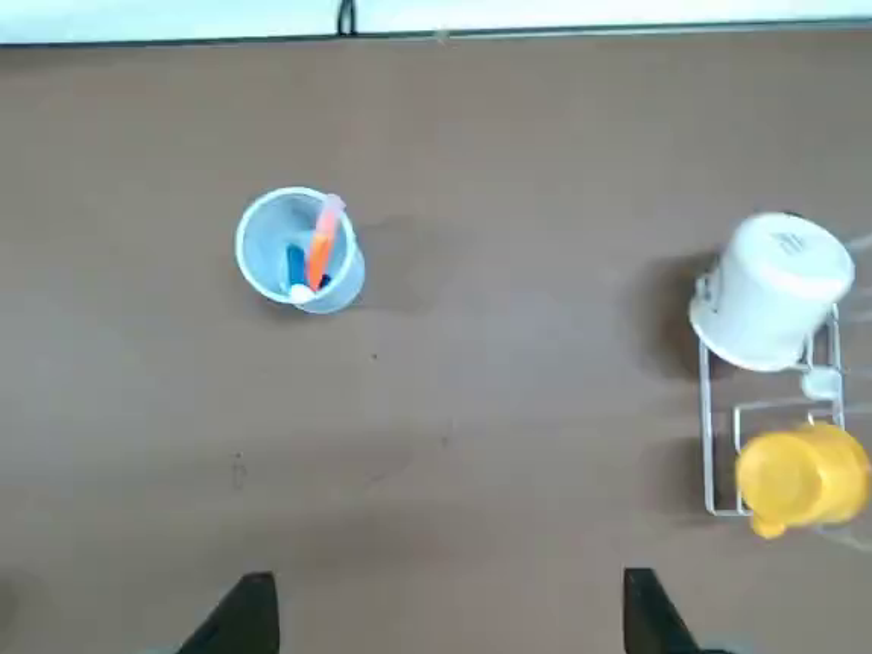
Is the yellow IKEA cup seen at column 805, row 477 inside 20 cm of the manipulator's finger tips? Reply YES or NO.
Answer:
NO.
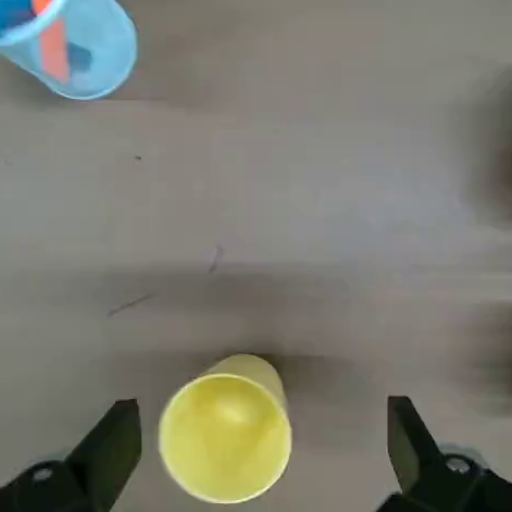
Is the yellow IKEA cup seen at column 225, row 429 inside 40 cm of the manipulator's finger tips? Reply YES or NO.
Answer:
YES.
